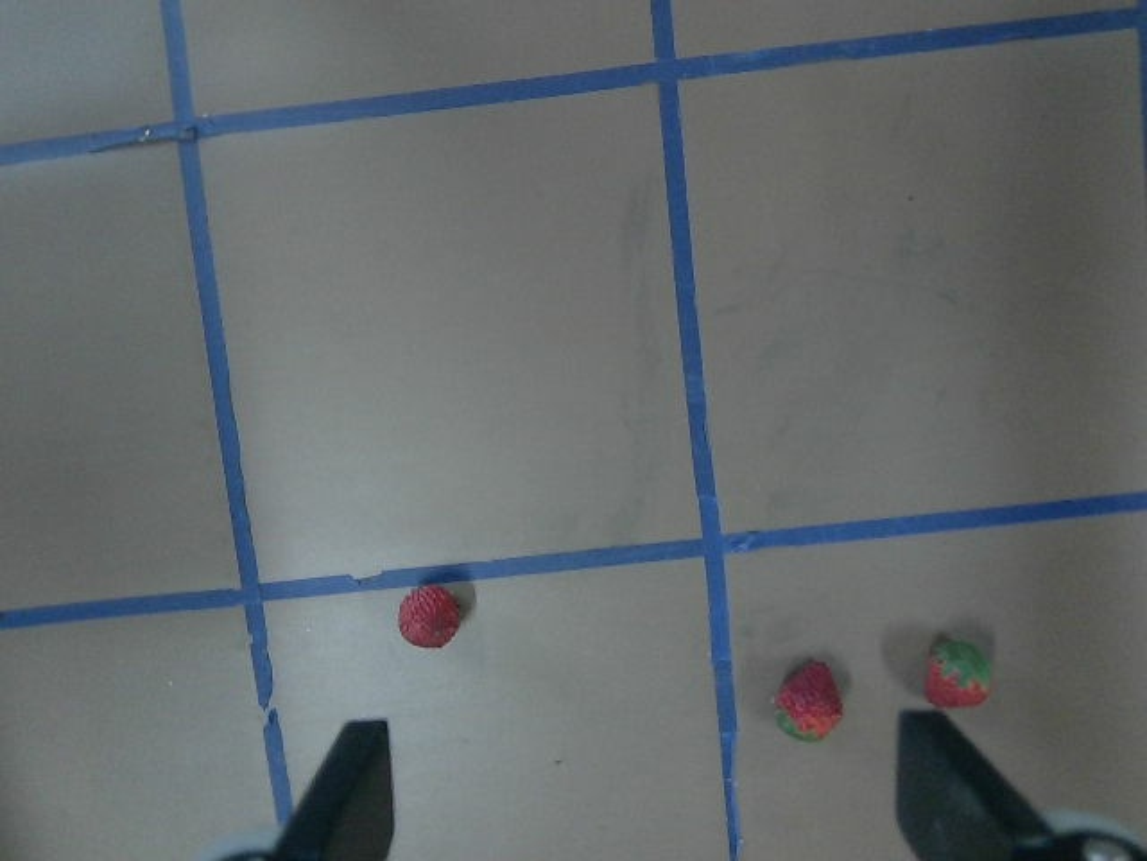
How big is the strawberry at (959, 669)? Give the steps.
Physical size ≈ 3.1 cm
Edge pixels: (955, 705), (963, 643)
Size in pixels = √((963 − 955)² + (705 − 643)²) = 63 px
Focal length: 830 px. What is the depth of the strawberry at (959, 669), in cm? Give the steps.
Depth = focal length × physical size ÷ size in pixels = 830 × 3.1 ÷ 63 = 40.8 cm
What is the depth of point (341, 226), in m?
0.42
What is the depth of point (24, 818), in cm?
45.2
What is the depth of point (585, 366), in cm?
42.3
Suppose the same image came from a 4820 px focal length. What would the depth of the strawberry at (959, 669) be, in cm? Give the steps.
Depth = focal length × physical size ÷ size in pixels = 4820 × 3.1 ÷ 63 = 237.2 cm
